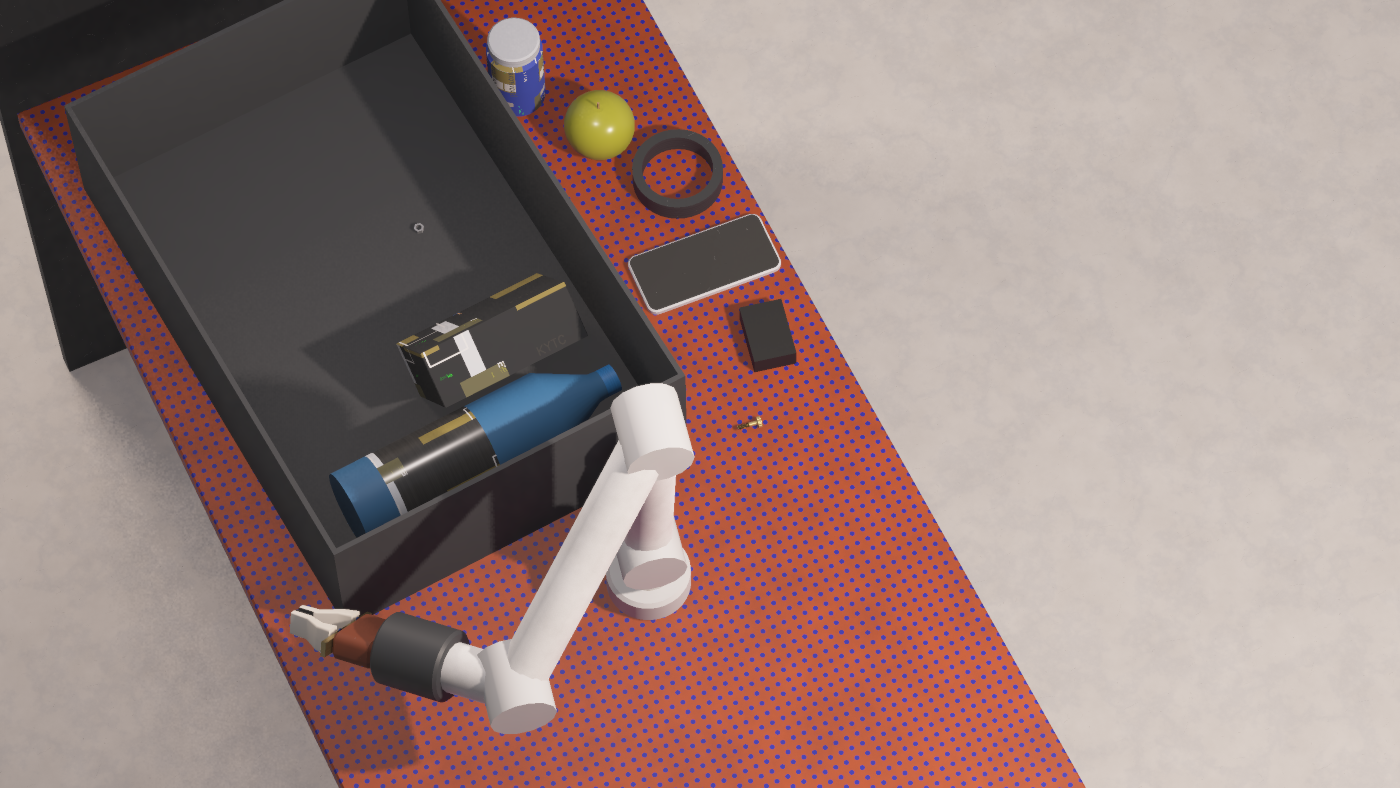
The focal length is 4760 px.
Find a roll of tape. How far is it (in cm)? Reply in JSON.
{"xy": [683, 143], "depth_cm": 509.5}
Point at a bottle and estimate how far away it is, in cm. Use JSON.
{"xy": [466, 444], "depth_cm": 484.0}
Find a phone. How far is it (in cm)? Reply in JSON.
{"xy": [704, 264], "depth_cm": 503.0}
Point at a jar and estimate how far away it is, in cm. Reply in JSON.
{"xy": [517, 64], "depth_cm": 503.1}
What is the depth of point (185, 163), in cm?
509.9
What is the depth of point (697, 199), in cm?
504.9
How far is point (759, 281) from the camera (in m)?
5.029
